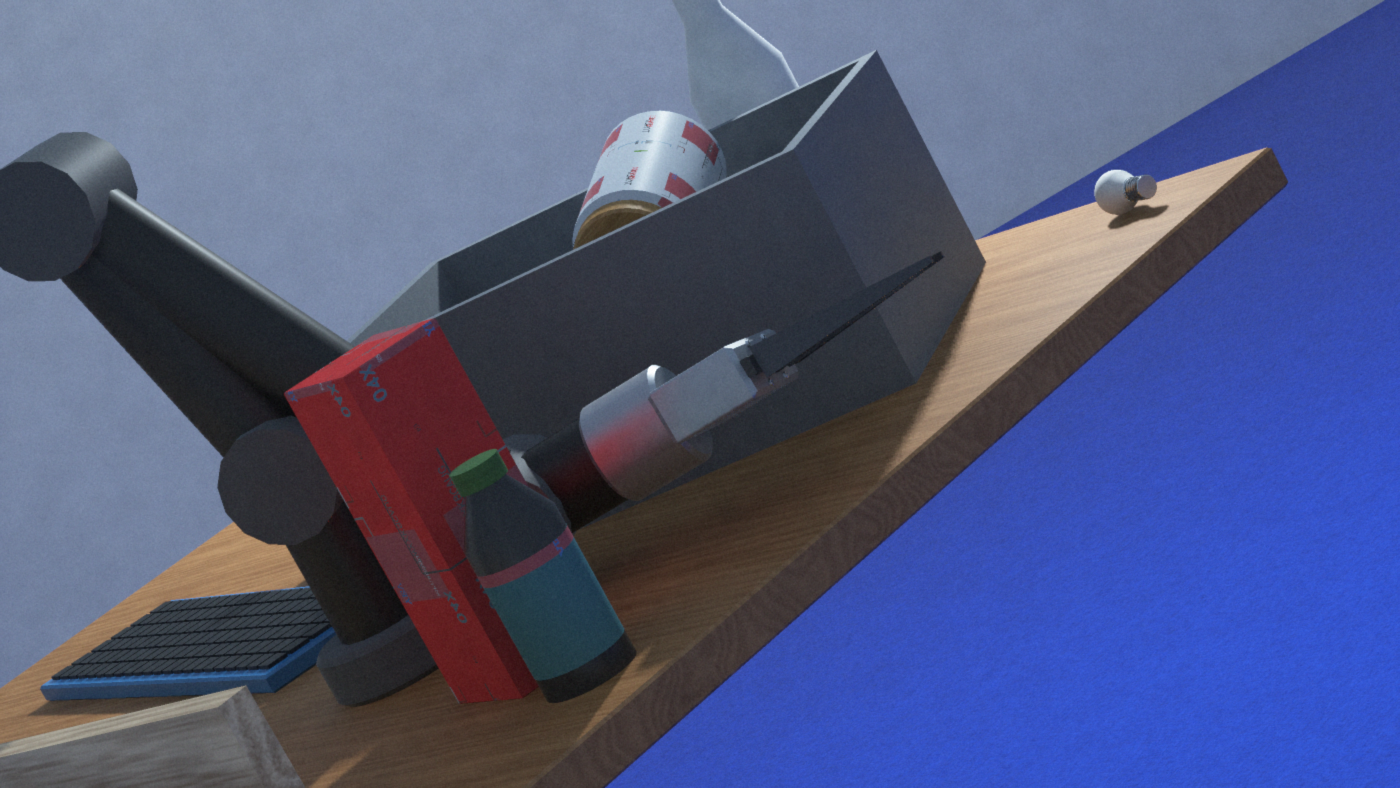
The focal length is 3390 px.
Q1. What's the z-distance of the bottle seen at x=539, y=582 from the camera?
A1. 1.86 m

Q2. Does the bulb seen at x=1123, y=191 sit beyond the 3.7 m mark from the camera? Reply YES or NO.
A2. NO

Q3. Calculate the distance from the bottle seen at x=539, y=582 to the bulb seen at x=1123, y=191.
A3. 0.63 m

Q4. what's the real distance the surface at x=133, y=243 to the box seen at x=408, y=495
A4. 0.28 m

Q5. Estimate depth: the keyboard seen at x=203, y=648.
A5. 2.42 m

Q6. Estimate the camera's range to the box seen at x=408, y=495.
A6. 1.90 m

Q7. Say which is nearer to the lens: the surface at x=133, y=243 or the surface at x=674, y=69.
A7. the surface at x=133, y=243

Q8. please estimate depth for the surface at x=837, y=629
A8. 4.21 m

